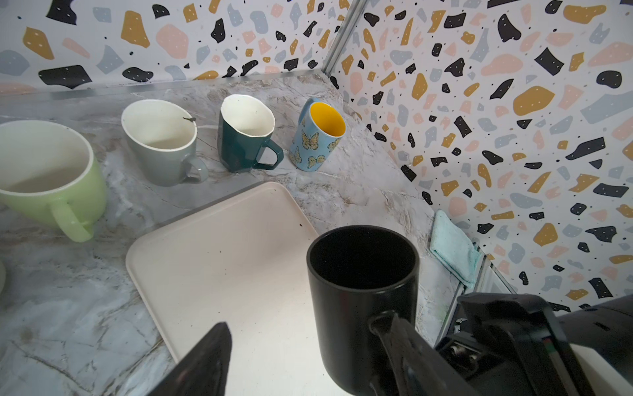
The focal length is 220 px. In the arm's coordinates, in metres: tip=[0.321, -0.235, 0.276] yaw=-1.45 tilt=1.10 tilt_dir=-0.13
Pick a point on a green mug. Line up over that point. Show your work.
Green mug: pixel (53, 204)
Going straight down, the gripper lands at: (226, 351)
Error right in the picture ≈ -0.191 m
Error up in the picture ≈ 0.108 m
Picture right, in the arm's axes = (cos(yaw), sin(yaw)) = (cos(-1.45), sin(-1.45)) = (0.121, -0.993)
Picture up, in the arm's axes = (-sin(yaw), cos(yaw)) = (0.993, 0.121)
Move = error right · picture right + error up · picture up = -0.191 · (0.121, -0.993) + 0.108 · (0.993, 0.121) = (0.084, 0.203) m
New position = tip + move = (0.321, -0.235) + (0.084, 0.203) = (0.405, -0.032) m
Distance to move = √(0.084² + 0.203²) = 0.220 m
Lined up before the move (within 0.02 m)? 0.220 ≥ 0.02, so no
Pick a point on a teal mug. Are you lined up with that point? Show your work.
Teal mug: pixel (247, 120)
Going straight down, the gripper lands at: (226, 351)
Error right in the picture ≈ -0.041 m (as if seen from straight overhead; perspective puts the point's pixel right of the landing spot)
Error up in the picture ≈ 0.319 m
Picture right, in the arm's axes = (cos(yaw), sin(yaw)) = (cos(-1.45), sin(-1.45)) = (0.121, -0.993)
Picture up, in the arm's axes = (-sin(yaw), cos(yaw)) = (0.993, 0.121)
Move = error right · picture right + error up · picture up = -0.041 · (0.121, -0.993) + 0.319 · (0.993, 0.121) = (0.312, 0.079) m
New position = tip + move = (0.321, -0.235) + (0.312, 0.079) = (0.633, -0.156) m
Distance to move = √(0.312² + 0.079²) = 0.322 m
Lined up (within 0.02 m)? 0.322 ≥ 0.02, so no
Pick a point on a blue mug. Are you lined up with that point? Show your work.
Blue mug: pixel (319, 134)
Going straight down, the gripper lands at: (226, 351)
Error right in the picture ≈ 0.088 m
Error up in the picture ≈ 0.322 m
Picture right, in the arm's axes = (cos(yaw), sin(yaw)) = (cos(-1.45), sin(-1.45)) = (0.121, -0.993)
Picture up, in the arm's axes = (-sin(yaw), cos(yaw)) = (0.993, 0.121)
Move = error right · picture right + error up · picture up = 0.088 · (0.121, -0.993) + 0.322 · (0.993, 0.121) = (0.330, -0.048) m
New position = tip + move = (0.321, -0.235) + (0.330, -0.048) = (0.651, -0.283) m
Distance to move = √(0.330² + (-0.048)²) = 0.333 m
Lined up (within 0.02 m)? 0.333 ≥ 0.02, so no
